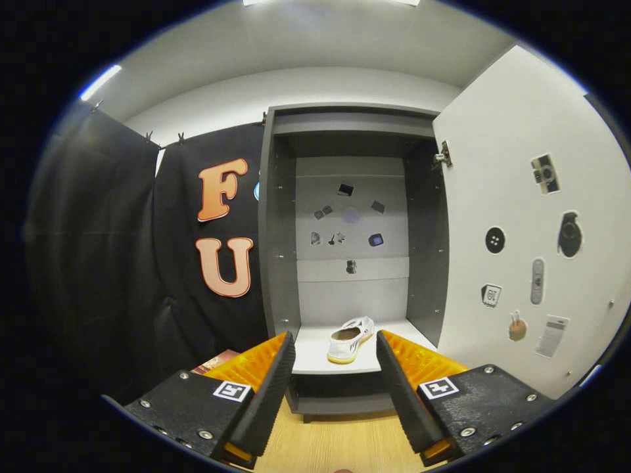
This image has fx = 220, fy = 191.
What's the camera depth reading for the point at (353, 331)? roughly 43.3 cm
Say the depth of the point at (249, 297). roughly 68.4 cm
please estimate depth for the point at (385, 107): roughly 31.5 cm
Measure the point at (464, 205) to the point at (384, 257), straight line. roughly 28.7 cm
